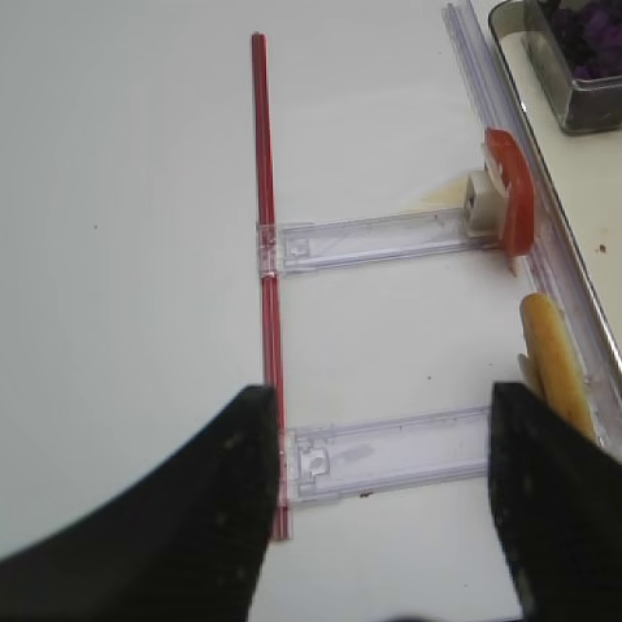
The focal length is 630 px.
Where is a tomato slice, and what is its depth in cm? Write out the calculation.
Position in the image: (518, 230)
Edge pixels: (504, 131), (523, 253)
Size in pixels = sqrt((523 - 504)**2 + (253 - 131)**2) = 123 px
Physical size ~ 7.6 cm
Distance from the camera = focal length * physical size / size in pixels = 630 * 7.6 / 123 = 38.9 cm
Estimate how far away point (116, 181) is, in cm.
44.8
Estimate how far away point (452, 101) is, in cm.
48.1
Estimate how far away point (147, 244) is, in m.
0.416
